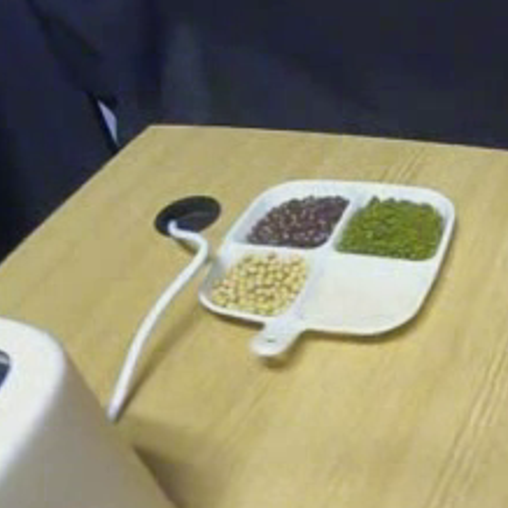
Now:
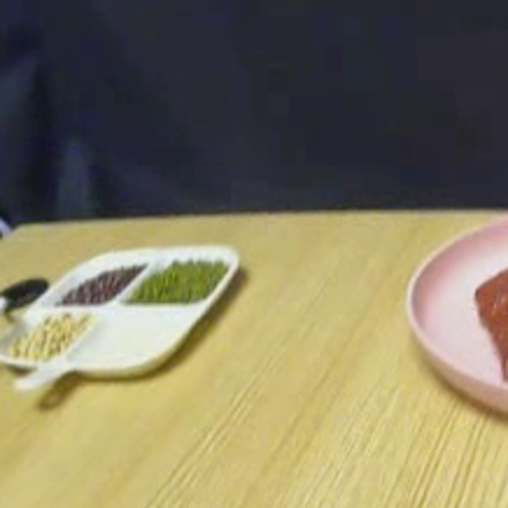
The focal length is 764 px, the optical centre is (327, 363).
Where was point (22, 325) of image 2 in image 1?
[219, 264]
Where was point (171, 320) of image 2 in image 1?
[402, 277]
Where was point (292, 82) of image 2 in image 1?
[472, 9]
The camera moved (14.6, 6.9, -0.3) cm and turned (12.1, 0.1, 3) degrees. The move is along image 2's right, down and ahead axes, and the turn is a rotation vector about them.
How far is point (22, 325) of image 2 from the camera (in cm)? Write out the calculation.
In image 1: (219, 264)
Lens distortion: too large to triangulate
Depth: about 51.7 cm
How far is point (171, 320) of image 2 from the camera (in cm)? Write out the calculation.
In image 1: (402, 277)
Lens distortion: too large to triangulate
Depth: about 48.7 cm
